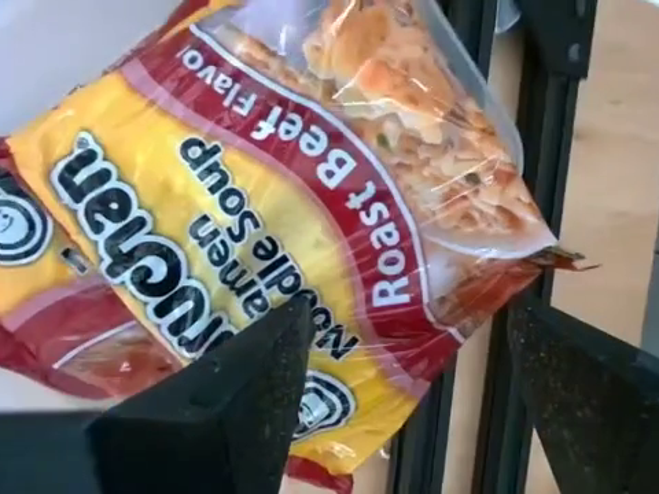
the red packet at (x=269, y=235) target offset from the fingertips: Left 3.7 cm, up 1.6 cm, forward 1.9 cm.
